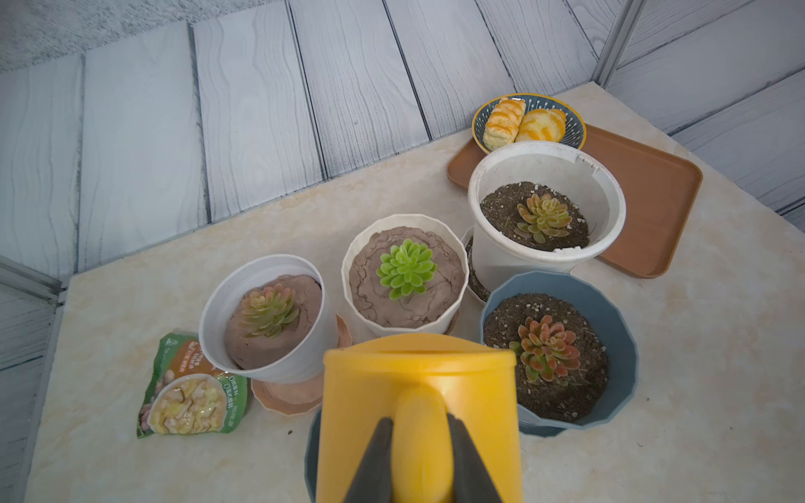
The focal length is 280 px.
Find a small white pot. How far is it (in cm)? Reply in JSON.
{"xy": [423, 222], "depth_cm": 33.1}
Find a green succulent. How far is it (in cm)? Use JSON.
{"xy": [406, 269], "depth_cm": 29.4}
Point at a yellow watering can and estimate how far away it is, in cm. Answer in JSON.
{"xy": [420, 439], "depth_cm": 6.3}
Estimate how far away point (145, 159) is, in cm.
42.5
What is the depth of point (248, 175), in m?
0.50
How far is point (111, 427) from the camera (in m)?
0.36
